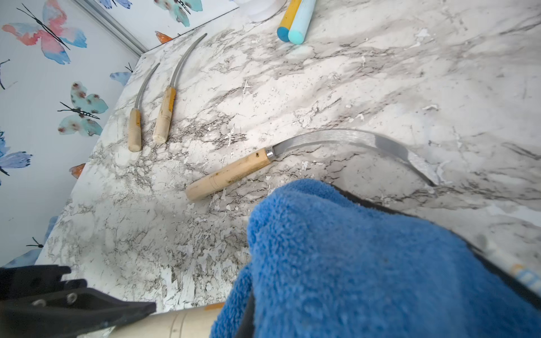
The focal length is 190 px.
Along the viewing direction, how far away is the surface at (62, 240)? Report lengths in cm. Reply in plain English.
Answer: From the lens, the surface at (62, 240) is about 42.5 centimetres away.
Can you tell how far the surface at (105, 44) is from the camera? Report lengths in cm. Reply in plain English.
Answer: The z-distance from the camera to the surface at (105, 44) is 59.0 centimetres.
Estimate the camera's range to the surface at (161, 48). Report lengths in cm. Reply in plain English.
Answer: The surface at (161, 48) has a depth from the camera of 56.7 centimetres.
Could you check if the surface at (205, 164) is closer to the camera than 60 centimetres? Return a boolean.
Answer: true
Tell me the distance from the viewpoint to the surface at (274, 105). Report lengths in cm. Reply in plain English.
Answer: The estimated depth of the surface at (274, 105) from the camera is 27.4 centimetres.
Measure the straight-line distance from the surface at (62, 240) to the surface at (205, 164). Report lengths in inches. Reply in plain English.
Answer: Taking depth into account, the surface at (62, 240) and the surface at (205, 164) are 16.5 inches apart.
